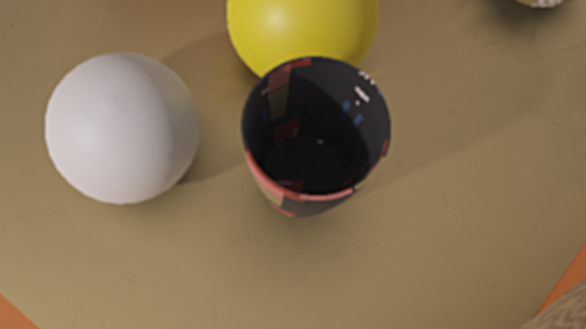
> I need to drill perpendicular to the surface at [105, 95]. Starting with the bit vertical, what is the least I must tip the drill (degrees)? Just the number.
8
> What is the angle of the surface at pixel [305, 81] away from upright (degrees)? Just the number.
4
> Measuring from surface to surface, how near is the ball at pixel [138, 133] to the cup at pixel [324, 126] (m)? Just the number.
0.023
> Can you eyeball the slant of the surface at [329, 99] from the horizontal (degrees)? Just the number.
84
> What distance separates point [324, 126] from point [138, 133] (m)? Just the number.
0.087
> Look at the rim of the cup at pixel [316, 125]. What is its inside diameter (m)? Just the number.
0.052
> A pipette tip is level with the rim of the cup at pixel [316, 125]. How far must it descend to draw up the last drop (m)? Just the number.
0.075
